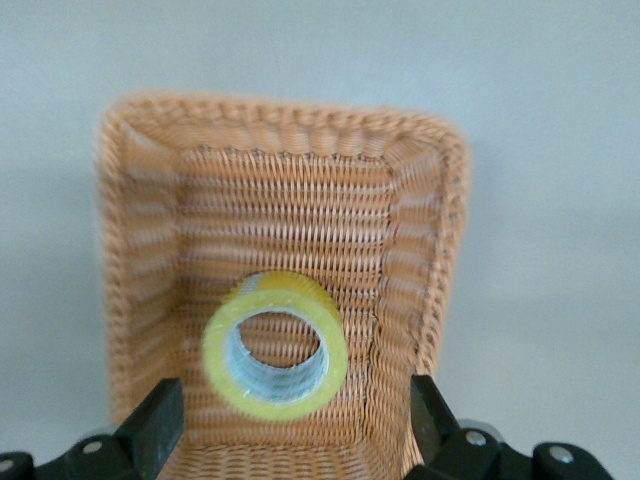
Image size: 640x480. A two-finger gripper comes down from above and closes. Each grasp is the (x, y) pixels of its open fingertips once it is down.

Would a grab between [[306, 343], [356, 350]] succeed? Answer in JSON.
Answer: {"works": true}

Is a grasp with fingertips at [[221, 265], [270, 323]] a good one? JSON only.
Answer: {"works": true}

